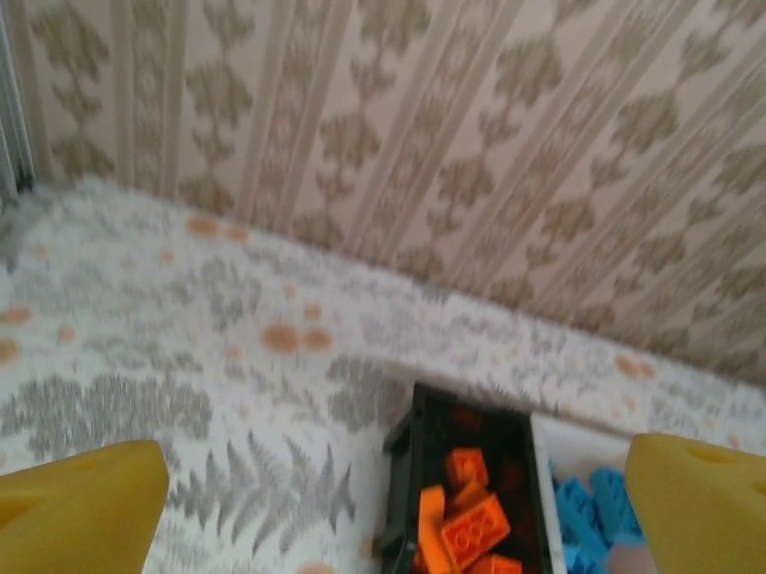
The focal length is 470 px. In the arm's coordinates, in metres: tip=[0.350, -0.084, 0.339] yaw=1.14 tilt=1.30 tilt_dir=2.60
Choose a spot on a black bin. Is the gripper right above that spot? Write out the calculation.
Black bin: at (407, 460)
Spot straight below the gripper: below the picture
Offset right in the picture ~ 0.111 m
Offset up in the picture ~ 0.139 m
Picture right, in the arm's axes = (cos(yaw), sin(yaw)) = (cos(1.14), sin(1.14)) = (0.418, 0.909)
Picture up, in the arm's axes = (-sin(yaw), cos(yaw)) = (-0.909, 0.418)
Move = offset right * picture right + offset up * picture up = 0.111 * (0.418, 0.909) + 0.139 * (-0.909, 0.418) = (-0.080, 0.159) m
Goal = tip + move = (0.350, -0.084) + (-0.080, 0.159) = (0.270, 0.075) m
Distance to move = sqrt((-0.080)**2 + 0.159**2) = 0.178 m
Lined up (within 0.02 m)? 0.178 >= 0.02, so no
